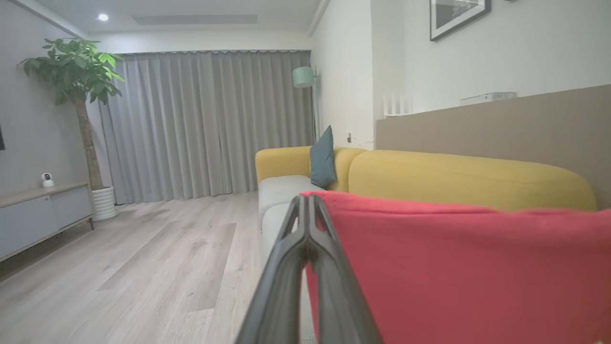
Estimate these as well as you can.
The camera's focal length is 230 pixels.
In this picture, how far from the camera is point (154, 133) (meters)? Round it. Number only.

3.28

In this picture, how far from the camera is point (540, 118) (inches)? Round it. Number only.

28

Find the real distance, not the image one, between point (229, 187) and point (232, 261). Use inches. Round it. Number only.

87

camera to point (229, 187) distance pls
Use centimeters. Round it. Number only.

361

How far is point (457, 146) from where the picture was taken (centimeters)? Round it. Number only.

107

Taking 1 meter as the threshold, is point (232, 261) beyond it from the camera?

Yes.

